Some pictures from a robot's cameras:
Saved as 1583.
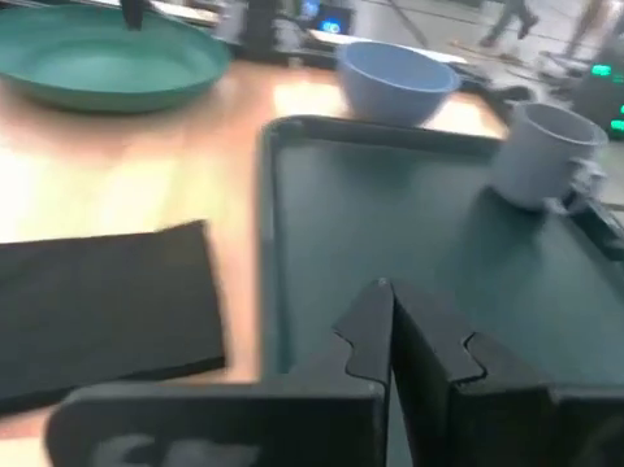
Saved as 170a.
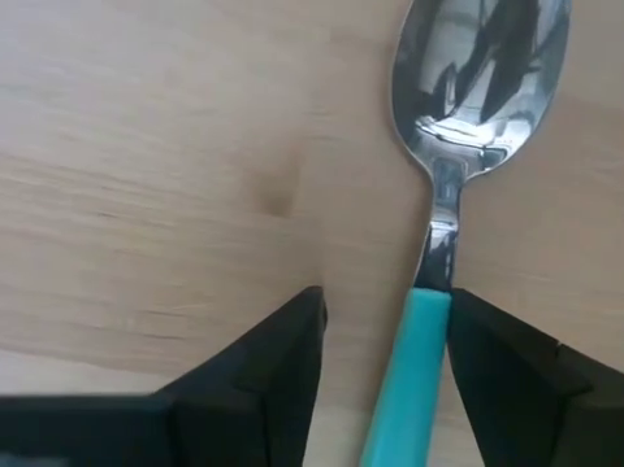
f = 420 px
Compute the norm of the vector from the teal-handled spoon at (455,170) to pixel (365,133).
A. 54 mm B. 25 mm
B.

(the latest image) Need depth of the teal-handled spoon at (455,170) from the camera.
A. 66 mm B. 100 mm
B.

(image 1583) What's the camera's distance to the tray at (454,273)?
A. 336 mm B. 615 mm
A.

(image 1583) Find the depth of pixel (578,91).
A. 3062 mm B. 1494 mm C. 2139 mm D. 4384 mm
A.

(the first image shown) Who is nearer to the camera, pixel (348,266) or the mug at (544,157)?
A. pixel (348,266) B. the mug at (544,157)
A.

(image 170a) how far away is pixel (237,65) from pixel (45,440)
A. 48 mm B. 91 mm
B.

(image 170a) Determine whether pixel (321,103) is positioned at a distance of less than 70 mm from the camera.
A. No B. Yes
A.

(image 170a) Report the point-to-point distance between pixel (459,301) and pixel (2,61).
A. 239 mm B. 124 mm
B.

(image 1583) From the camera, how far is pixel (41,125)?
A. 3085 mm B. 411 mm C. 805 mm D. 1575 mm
B.

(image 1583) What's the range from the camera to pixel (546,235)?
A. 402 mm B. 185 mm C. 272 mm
A.

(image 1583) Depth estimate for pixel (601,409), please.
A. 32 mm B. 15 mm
A.

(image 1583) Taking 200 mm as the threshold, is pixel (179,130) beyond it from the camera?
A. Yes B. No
A.

